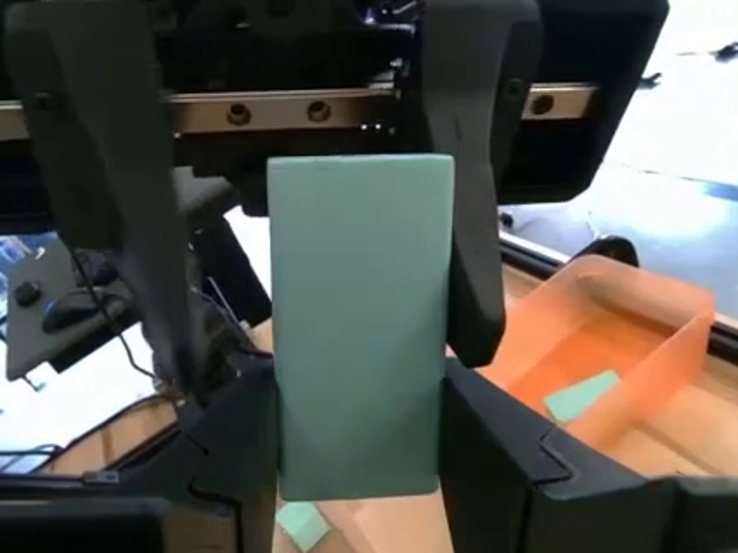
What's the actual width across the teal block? 29 mm
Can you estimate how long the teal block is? 61 mm
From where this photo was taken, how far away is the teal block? 95 mm
